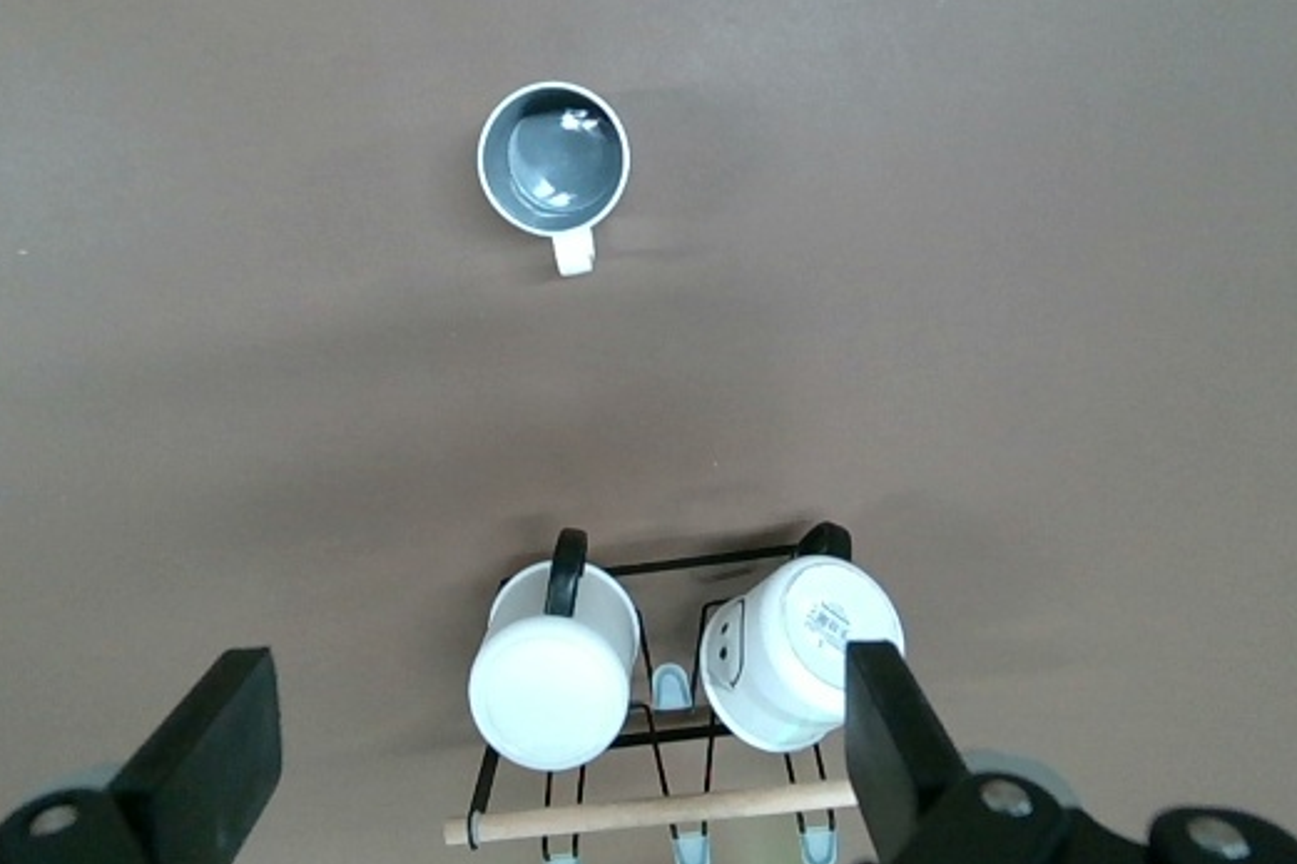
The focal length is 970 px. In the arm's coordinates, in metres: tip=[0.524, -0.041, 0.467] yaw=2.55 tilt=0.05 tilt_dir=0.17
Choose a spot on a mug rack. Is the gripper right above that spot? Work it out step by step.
Mug rack: pixel (678, 690)
Going straight down, the gripper lands at: (630, 292)
Error right in the picture ≈ 0.027 m
Error up in the picture ≈ -0.214 m
Picture right, in the arm's axes = (cos(yaw), sin(yaw)) = (cos(2.55), sin(2.55)) = (-0.830, 0.558)
Picture up, in the arm's axes = (-sin(yaw), cos(yaw)) = (-0.558, -0.830)
Move = error right * picture right + error up * picture up = 0.027 * (-0.830, 0.558) + (-0.214) * (-0.558, -0.830) = (0.097, 0.193) m
Goal = tip + move = (0.524, -0.041) + (0.097, 0.193) = (0.621, 0.152) m
Distance to move = sqrt(0.097^2 + 0.193^2) = 0.216 m
Lined up (within 0.02 m)? 0.216 >= 0.02, so no
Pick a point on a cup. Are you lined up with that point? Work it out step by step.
Cup: pixel (772, 653)
Going straight down, the gripper lands at: (630, 292)
Error right in the picture ≈ 0.077 m
Error up in the picture ≈ -0.177 m
Picture right, in the arm's axes = (cos(yaw), sin(yaw)) = (cos(2.55), sin(2.55)) = (-0.830, 0.558)
Picture up, in the arm's axes = (-sin(yaw), cos(yaw)) = (-0.558, -0.830)
Move = error right * picture right + error up * picture up = 0.077 * (-0.830, 0.558) + (-0.177) * (-0.558, -0.830) = (0.035, 0.190) m
Goal = tip + move = (0.524, -0.041) + (0.035, 0.190) = (0.559, 0.149) m
Distance to move = sqrt(0.035^2 + 0.190^2) = 0.193 m
Lined up (within 0.02 m)? 0.193 >= 0.02, so no
